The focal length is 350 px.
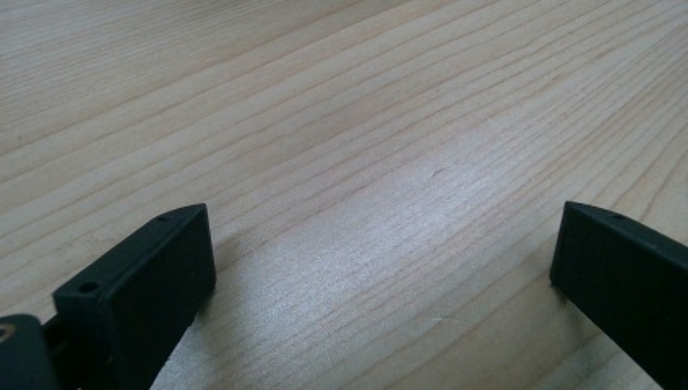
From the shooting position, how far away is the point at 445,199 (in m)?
0.102

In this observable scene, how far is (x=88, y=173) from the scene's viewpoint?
107mm

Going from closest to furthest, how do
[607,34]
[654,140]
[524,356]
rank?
1. [524,356]
2. [654,140]
3. [607,34]

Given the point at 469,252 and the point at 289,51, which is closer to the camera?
the point at 469,252

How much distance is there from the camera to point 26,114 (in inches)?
4.63

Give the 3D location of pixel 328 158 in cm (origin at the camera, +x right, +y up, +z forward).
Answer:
(-0.5, 1.1, 10.8)

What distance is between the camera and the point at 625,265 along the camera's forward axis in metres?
0.067

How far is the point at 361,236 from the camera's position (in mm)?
97

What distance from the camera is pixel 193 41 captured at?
132 mm

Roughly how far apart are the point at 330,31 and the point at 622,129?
105 millimetres

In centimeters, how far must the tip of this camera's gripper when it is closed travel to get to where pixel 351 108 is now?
3.7

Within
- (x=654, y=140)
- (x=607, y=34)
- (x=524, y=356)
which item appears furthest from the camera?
(x=607, y=34)

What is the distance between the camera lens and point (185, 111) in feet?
0.384

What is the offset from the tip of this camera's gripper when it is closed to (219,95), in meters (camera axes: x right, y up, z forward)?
(-0.052, 0.042, 0.007)

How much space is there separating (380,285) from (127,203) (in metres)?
0.076

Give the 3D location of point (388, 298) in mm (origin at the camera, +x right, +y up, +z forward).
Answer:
(11, -26, 90)

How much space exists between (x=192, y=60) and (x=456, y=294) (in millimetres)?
118

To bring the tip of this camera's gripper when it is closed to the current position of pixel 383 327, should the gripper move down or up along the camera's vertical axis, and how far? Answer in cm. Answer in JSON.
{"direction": "down", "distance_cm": 2.5}

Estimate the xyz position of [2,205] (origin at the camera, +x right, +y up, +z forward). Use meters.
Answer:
(-0.100, -0.003, 0.102)

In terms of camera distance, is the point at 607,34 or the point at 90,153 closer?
the point at 90,153

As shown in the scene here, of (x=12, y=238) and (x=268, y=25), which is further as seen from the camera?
(x=268, y=25)

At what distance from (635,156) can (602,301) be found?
0.060 metres

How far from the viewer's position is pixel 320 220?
0.099m

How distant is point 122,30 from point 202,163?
0.243 feet

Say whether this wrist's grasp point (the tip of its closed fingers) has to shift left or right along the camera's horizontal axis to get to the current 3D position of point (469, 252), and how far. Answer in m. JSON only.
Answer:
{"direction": "right", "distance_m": 0.024}

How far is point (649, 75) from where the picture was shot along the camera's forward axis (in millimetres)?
122

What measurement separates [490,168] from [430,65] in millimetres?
45
